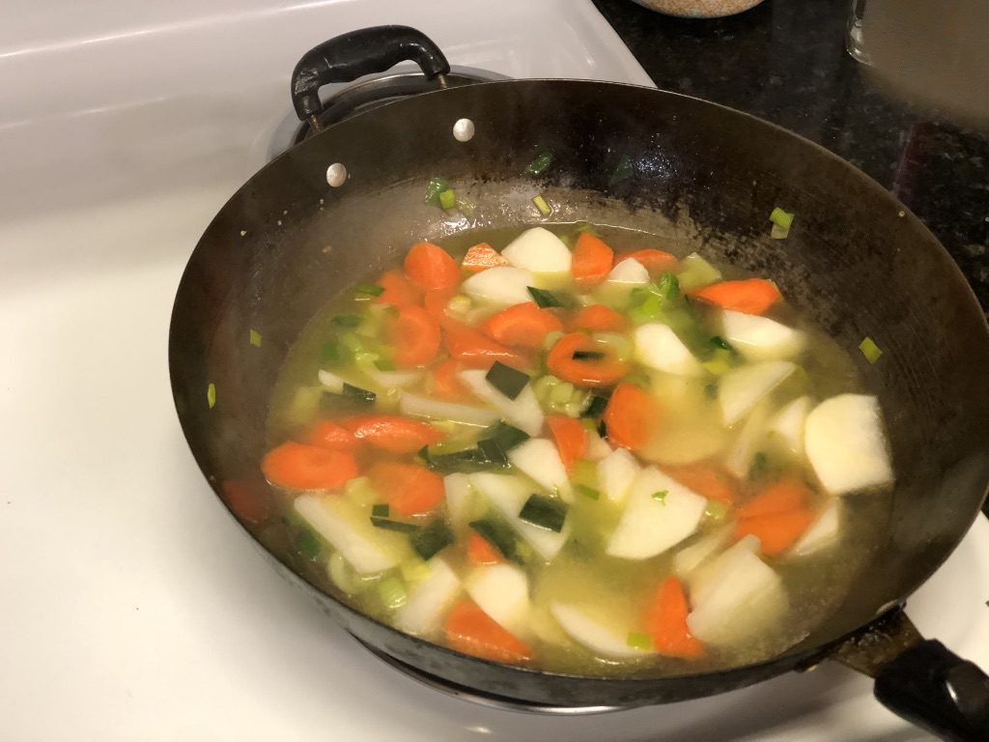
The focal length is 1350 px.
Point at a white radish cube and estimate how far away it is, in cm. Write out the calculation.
Pixel: (655, 517)
Edges: (609, 555), (686, 487)
Span in pixels = √((686 - 609)² + (555 - 487)²) = 103 px
True span ≈ 4.4 cm
Distance from the camera = focal length × true span / span in pixels = 1350 × 4.4 / 103 = 57.7 cm
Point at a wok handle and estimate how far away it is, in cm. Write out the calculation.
Pixel: (359, 62)
Edges: (292, 85), (430, 40)
Span in pixels = √((430 - 292)² + (85 - 40)²) = 145 px
True span ≈ 7.2 cm
Distance from the camera = focal length × true span / span in pixels = 1350 × 7.2 / 145 = 67.0 cm
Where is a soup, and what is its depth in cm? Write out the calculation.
Pixel: (578, 456)
Edges: (271, 416), (884, 491)
Span in pixels = √((884 - 271)² + (491 - 416)²) = 618 px
True span ≈ 27.4 cm
Distance from the camera = focal length × true span / span in pixels = 1350 × 27.4 / 618 = 59.9 cm
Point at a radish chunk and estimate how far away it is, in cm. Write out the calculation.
Pixel: (353, 532)
Edges: (296, 498), (399, 562)
Span in pixels = √((399 - 296)² + (562 - 498)²) = 121 px
True span ≈ 5.1 cm
Distance from the camera = focal length × true span / span in pixels = 1350 × 5.1 / 121 = 56.9 cm
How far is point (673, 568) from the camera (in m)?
0.564
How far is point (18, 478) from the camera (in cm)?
63.9
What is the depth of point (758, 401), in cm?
62.7
